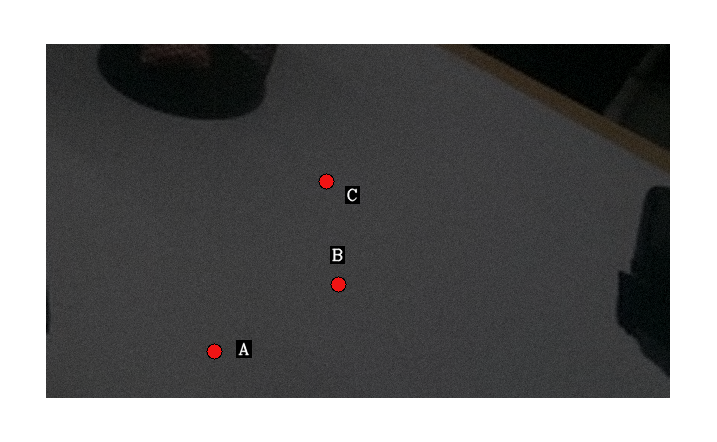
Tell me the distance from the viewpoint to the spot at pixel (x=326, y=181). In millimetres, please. 285 mm
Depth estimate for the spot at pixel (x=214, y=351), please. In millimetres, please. 193 mm
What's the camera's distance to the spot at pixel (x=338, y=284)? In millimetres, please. 235 mm
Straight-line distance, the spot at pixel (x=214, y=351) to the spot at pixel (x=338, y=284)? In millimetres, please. 57 mm
